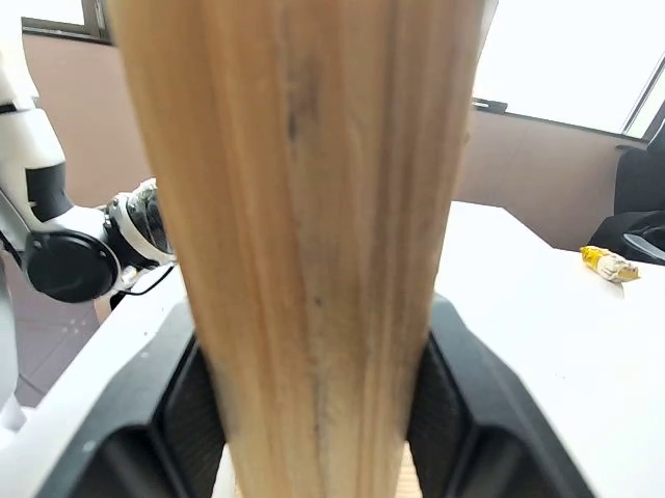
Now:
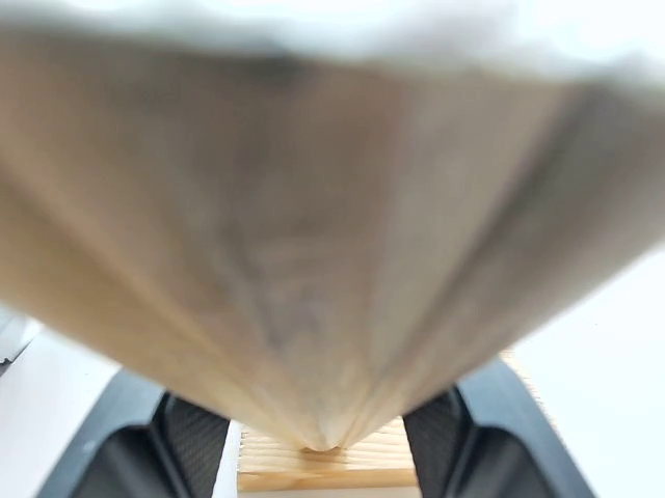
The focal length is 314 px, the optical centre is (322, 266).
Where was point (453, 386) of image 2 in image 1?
on the gripper
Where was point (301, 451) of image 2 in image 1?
out of view
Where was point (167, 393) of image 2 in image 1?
on the gripper
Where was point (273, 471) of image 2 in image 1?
out of view
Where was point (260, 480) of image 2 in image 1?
out of view
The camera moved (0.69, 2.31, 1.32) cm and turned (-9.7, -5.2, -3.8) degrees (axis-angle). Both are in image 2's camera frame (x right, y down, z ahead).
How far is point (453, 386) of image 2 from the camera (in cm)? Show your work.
Same point in image 1: it moves with the camera, so can't triangulate
Estimated depth: about 6.1 cm
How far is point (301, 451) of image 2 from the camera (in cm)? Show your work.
Same point in image 1: out of view, so can't triangulate
Estimated depth: about 9.9 cm
